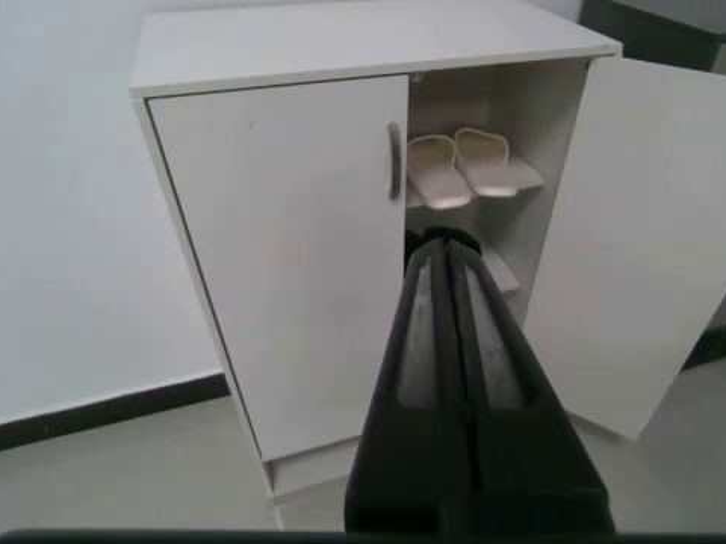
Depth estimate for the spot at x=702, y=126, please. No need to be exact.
549 millimetres
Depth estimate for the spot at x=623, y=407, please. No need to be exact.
859 millimetres
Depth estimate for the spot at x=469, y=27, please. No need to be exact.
596 millimetres
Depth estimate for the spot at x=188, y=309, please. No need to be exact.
1000 millimetres
